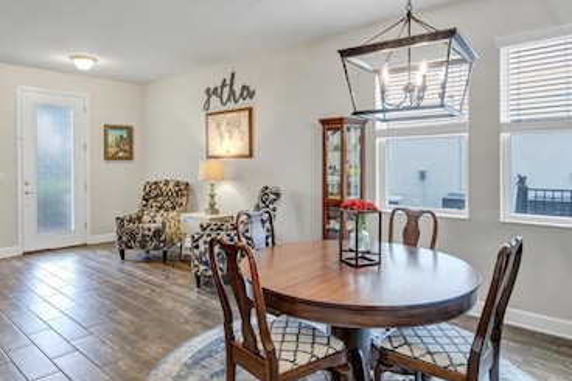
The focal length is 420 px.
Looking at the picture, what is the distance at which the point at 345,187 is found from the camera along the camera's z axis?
13.8 ft

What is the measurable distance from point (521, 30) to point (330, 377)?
2936 mm

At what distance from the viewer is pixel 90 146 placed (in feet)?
21.2

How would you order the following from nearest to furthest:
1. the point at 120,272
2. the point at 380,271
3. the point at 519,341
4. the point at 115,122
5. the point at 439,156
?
the point at 380,271 < the point at 519,341 < the point at 439,156 < the point at 120,272 < the point at 115,122

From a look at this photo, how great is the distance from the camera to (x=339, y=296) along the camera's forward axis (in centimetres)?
187

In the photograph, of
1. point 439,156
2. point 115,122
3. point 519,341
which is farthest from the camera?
point 115,122

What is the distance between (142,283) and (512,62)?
4.07 m

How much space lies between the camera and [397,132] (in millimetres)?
4081

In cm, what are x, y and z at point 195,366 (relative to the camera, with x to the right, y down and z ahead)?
(-58, 111, 272)

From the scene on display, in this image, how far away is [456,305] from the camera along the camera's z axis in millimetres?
1867

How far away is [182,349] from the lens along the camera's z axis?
9.74 feet

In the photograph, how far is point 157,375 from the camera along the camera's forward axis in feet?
8.55

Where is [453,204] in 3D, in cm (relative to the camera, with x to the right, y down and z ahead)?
(148, 12, 382)

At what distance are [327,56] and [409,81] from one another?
243 cm

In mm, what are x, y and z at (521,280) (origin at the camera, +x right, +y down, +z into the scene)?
(1851, 701, 3428)

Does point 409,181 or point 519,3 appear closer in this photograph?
point 519,3

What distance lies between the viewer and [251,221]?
3185 millimetres

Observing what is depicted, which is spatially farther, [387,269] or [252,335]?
[387,269]

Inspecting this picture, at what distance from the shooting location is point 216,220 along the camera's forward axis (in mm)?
5374

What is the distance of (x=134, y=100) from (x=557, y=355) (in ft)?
21.5

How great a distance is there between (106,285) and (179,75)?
3.39 meters

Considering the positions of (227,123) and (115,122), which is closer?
(227,123)

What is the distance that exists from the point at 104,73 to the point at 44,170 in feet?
5.50
